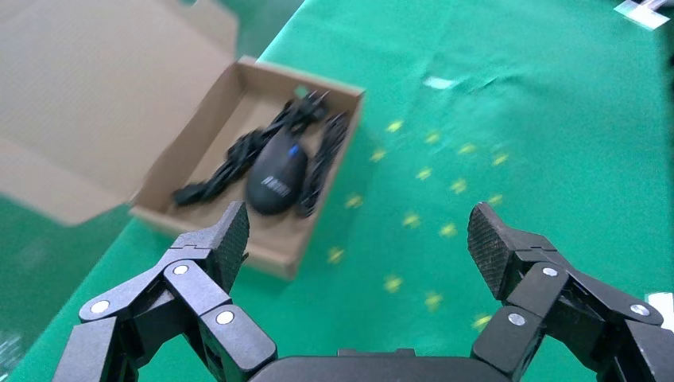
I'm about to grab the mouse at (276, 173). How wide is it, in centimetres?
About 5.9 cm.

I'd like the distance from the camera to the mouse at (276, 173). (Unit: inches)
About 14.8 in.

